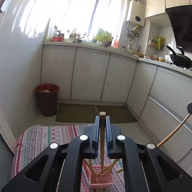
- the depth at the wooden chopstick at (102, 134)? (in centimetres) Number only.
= 12.2
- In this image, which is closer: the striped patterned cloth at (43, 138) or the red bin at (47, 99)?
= striped patterned cloth
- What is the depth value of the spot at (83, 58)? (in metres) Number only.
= 1.052
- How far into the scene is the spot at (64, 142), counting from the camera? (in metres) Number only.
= 0.436
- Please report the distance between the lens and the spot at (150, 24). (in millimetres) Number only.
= 1146
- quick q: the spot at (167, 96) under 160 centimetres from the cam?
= Yep
